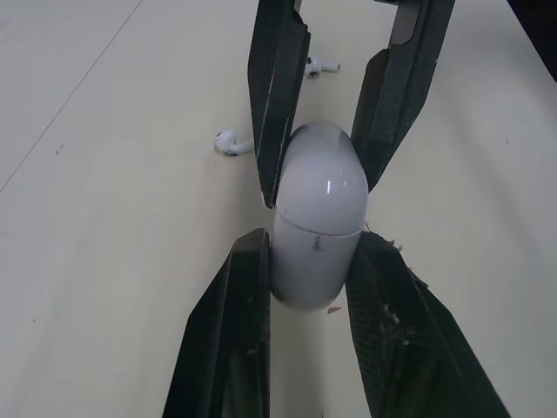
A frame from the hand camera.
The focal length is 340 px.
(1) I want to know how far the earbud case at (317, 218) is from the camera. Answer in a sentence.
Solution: The depth of the earbud case at (317, 218) is 73 millimeters.
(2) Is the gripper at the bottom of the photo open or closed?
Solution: Its jaws are closed on a white object.
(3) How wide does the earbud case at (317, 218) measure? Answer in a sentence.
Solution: Side to side, the width of the earbud case at (317, 218) is about 20 millimeters.
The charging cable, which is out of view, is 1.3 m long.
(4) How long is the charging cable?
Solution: The charging cable is 1.3 m long.
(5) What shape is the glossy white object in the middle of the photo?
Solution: It is oblong with rounded ends, like a pill.
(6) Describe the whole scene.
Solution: Dark jaws reach in from the top and bottom of the photo around a glossy white earbud case. Two white earbuds lie on the pale surface behind it. A thin dark line crosses the surface at the upper left.
